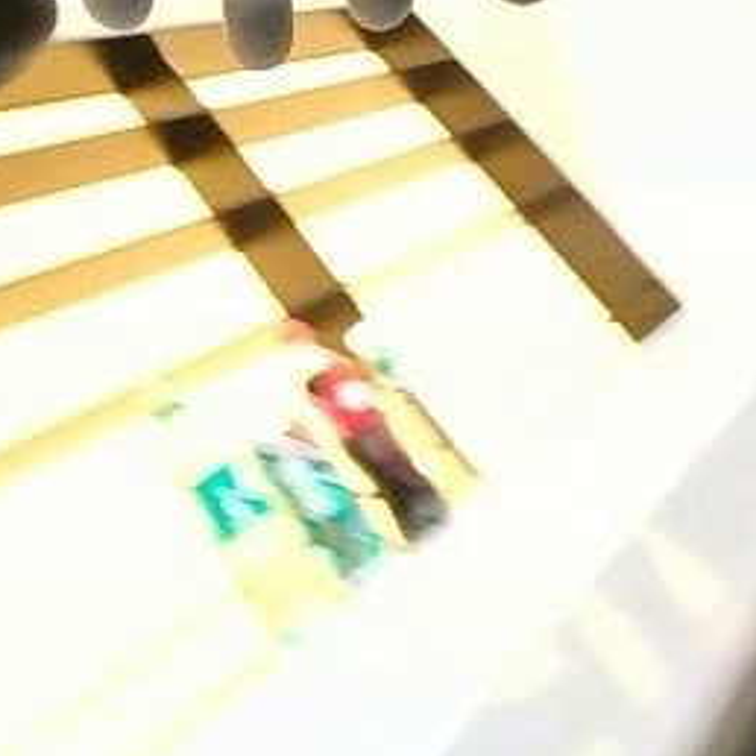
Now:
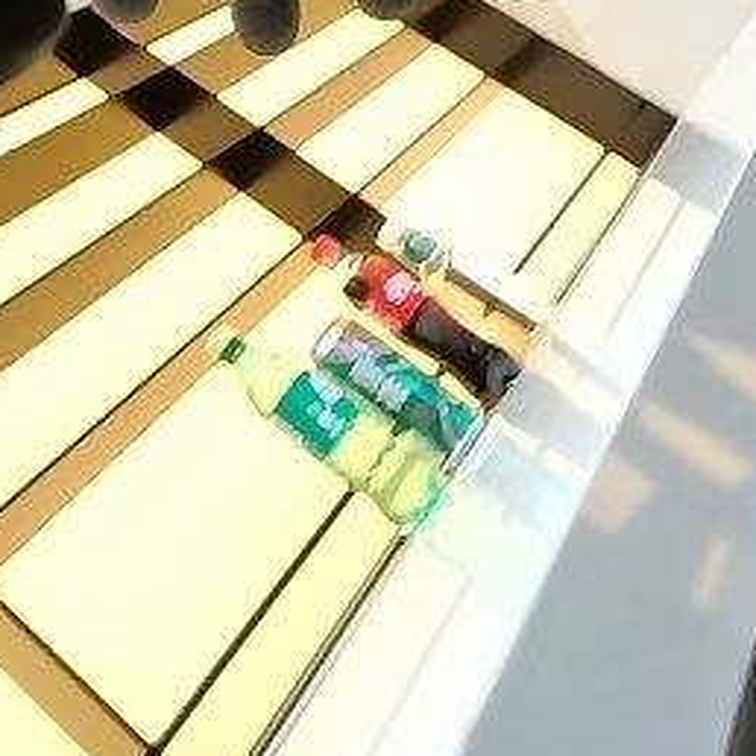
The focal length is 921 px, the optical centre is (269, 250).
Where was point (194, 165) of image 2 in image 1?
[202, 213]
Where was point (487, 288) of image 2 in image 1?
[440, 423]
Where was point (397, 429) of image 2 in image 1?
[307, 542]
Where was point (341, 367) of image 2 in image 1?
[272, 461]
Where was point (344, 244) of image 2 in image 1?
[314, 335]
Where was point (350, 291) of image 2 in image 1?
[311, 385]
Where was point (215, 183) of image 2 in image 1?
[210, 234]
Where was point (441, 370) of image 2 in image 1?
[373, 493]
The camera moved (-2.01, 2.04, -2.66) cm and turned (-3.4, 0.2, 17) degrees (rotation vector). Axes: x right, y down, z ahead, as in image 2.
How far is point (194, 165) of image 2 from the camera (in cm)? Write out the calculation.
Match in image 1: (202, 213)
Lens distortion: small
Corrected for the turn = (202, 213) rotated by (3.4, -0.2, -17) degrees = (183, 181)
Disparity in y = 181 - 165 = 16 px
Pixels from centre = 181 - 250 = -69 px
Depth = (focal length × move down - pixels from centre × move ahead) / disparity = (921 × 2.04 - (-69) × (-2.66)) / 16 = (1878.84 - 183.54) / 16 = 1695.3 / 16 = 106.0 cm
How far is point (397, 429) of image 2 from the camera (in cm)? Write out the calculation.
Match in image 1: (307, 542)
Lens distortion: small
Corrected for the turn = (307, 542) rotated by (3.4, -0.2, -17) degrees = (378, 461)
Disparity in y = 461 - 429 = 32 px
Pixels from centre = 461 - 250 = 211 px
Depth = (focal length × move down - pixels from centre × move ahead) / disparity = (921 × 2.04 - 211 × (-2.66)) / 32 = (1878.84 - (-561.26)) / 32 = 2440.1 / 32 = 76.3 cm
